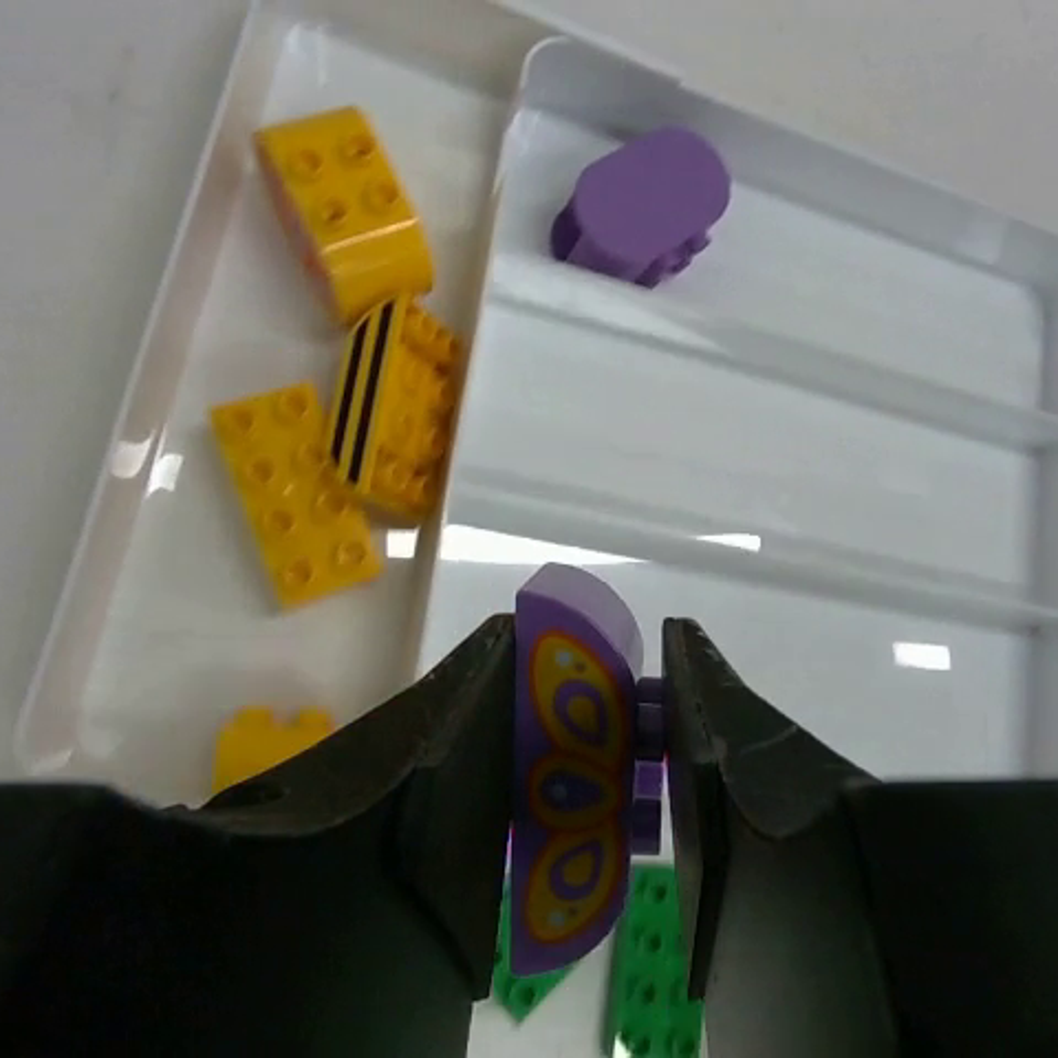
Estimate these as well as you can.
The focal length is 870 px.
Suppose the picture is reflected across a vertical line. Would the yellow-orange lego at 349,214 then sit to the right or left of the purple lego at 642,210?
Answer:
right
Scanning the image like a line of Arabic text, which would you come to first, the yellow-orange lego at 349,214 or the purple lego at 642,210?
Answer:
the purple lego
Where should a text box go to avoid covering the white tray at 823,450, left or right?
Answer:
left
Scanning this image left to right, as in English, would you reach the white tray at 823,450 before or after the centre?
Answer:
after
